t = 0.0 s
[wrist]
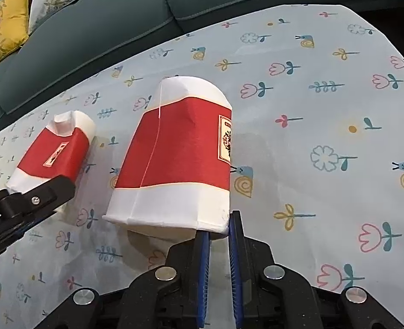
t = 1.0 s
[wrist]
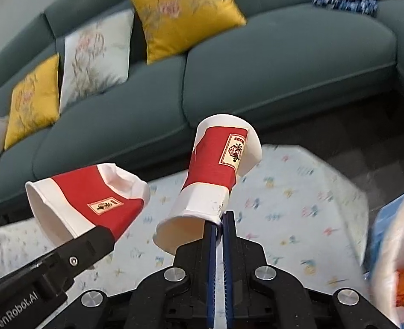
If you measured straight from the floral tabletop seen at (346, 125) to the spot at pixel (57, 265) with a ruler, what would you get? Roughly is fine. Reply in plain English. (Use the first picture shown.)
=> Looks like 24 centimeters.
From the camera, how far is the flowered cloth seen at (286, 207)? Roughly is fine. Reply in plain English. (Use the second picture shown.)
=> Depth: 33 centimeters.
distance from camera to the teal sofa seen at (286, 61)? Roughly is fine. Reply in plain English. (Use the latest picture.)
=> Close to 68 centimeters.
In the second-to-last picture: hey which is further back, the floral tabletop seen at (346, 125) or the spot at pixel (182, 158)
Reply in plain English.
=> The floral tabletop seen at (346, 125) sits farther back.
